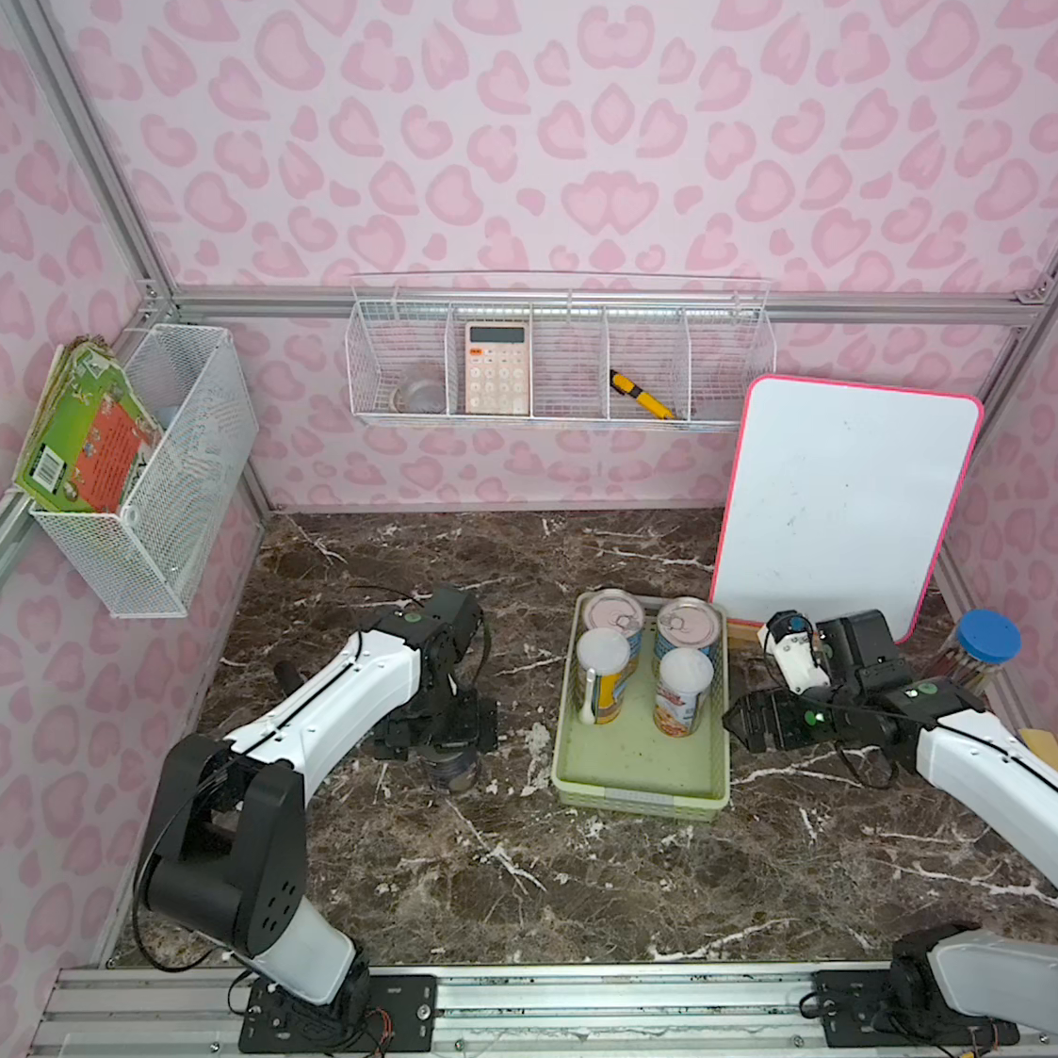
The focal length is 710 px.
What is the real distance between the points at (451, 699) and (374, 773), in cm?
25.7
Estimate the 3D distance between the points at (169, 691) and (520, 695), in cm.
50.0
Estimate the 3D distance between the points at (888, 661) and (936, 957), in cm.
26.6
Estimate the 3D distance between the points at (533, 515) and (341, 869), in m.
0.63
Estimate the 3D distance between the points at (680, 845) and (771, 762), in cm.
16.9
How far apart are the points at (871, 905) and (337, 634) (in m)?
0.80
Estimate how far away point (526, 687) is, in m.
1.01
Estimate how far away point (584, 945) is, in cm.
79.6
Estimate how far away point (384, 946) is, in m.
0.80
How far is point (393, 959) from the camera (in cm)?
78.8
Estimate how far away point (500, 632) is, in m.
1.07
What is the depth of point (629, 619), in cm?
94.9
